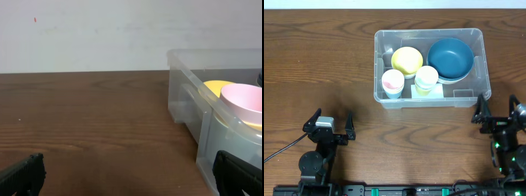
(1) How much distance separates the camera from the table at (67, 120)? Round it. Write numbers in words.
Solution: thirty-eight centimetres
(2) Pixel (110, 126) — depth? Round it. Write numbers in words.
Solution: thirty-seven centimetres
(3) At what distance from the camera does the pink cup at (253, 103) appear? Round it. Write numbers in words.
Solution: twenty-five centimetres
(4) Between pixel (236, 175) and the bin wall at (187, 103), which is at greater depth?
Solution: the bin wall at (187, 103)
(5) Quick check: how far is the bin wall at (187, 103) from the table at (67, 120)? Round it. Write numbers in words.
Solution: twenty-five centimetres
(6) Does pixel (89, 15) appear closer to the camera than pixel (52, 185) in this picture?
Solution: no
